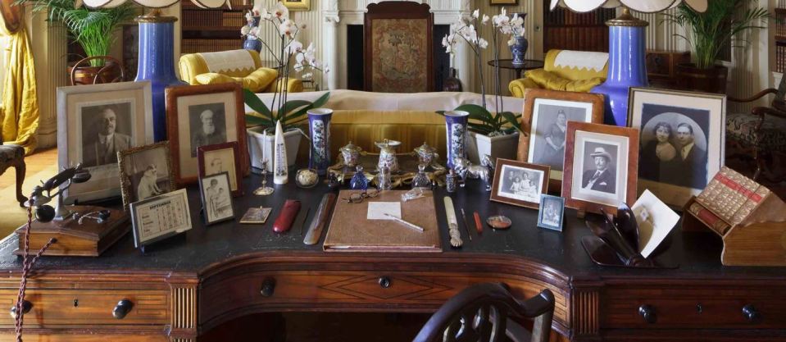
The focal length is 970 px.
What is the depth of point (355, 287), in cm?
254.2
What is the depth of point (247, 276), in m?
2.53
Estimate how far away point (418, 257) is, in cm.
252.5
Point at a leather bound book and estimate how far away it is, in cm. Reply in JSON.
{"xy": [383, 230], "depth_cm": 263.8}
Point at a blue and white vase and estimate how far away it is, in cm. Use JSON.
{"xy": [320, 139], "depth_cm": 323.1}
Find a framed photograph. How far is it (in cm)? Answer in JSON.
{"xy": [101, 132], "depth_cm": 285.8}
